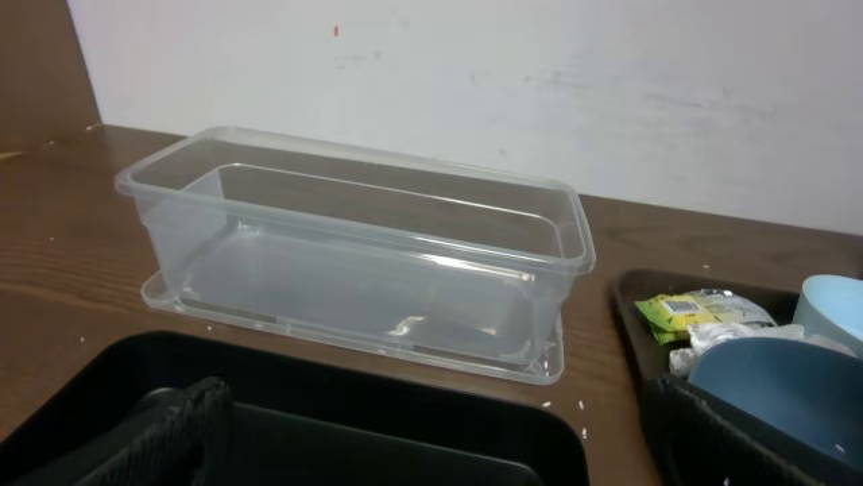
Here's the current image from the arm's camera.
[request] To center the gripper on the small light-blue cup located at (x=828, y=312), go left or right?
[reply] right
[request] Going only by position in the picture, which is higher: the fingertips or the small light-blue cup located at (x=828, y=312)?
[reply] the small light-blue cup located at (x=828, y=312)
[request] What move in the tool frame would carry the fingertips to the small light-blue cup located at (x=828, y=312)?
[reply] 12.1 inches right; 4.9 inches down; 8.3 inches forward
